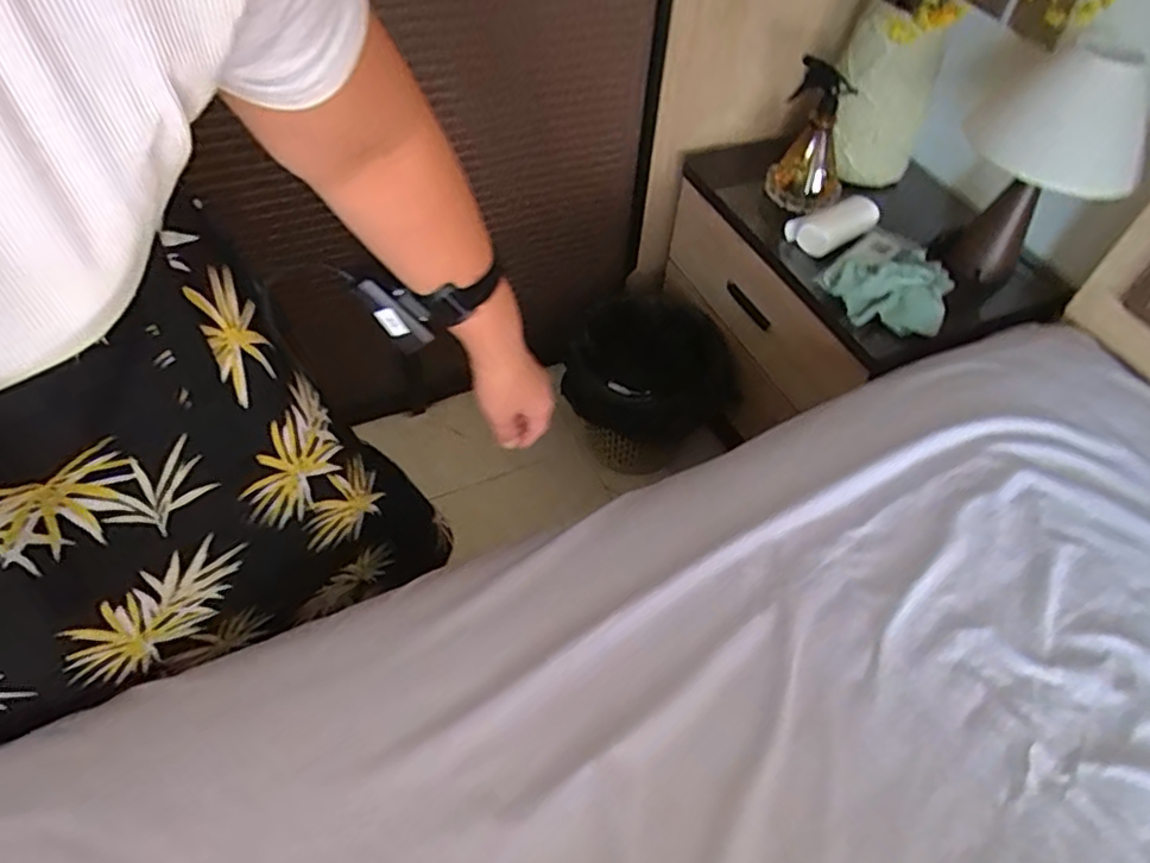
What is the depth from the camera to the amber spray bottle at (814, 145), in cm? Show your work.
Edges: (836, 67), (793, 214)
Physical size parallel to the image plane ≈ 22.8 cm
Apparent size = √((836 - 793)² + (214 - 67)²) = 153 px
Focal length ≈ 700 px
Distance from the camera = focal length · physical size / apparent size = 700 · 22.8 / 153 = 104.3 cm
